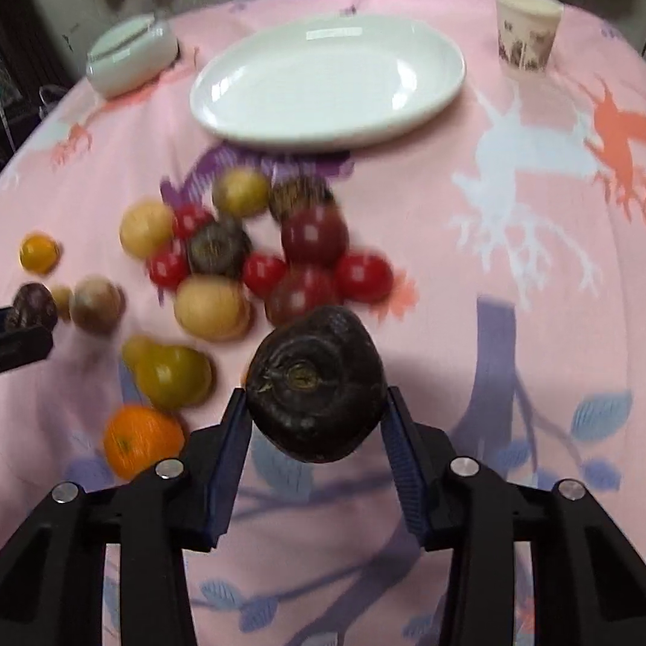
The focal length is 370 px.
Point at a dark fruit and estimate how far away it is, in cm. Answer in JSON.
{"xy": [315, 377], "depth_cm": 10.7}
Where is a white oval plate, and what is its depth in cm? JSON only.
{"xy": [342, 82], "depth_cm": 30.7}
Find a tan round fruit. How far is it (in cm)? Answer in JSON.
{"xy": [147, 224], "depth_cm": 23.4}
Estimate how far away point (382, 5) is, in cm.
37.8
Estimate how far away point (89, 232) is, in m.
0.283
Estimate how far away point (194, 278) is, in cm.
22.3
